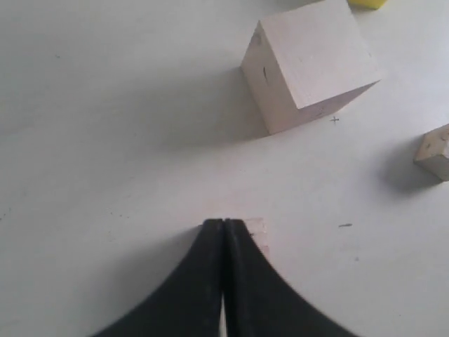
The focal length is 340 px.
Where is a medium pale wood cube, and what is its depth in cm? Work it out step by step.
Location: (307, 63)
Endpoints: (249, 87), (361, 38)
Span in the image = sqrt((361 - 249)^2 + (87 - 38)^2) = 122 px
Real span ≈ 10.7 cm
Distance = focal length * real span / span in the image = 340 * 10.7 / 122 = 29.8 cm
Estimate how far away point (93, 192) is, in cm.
30.5
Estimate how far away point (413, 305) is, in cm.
32.5
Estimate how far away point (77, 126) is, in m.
0.315
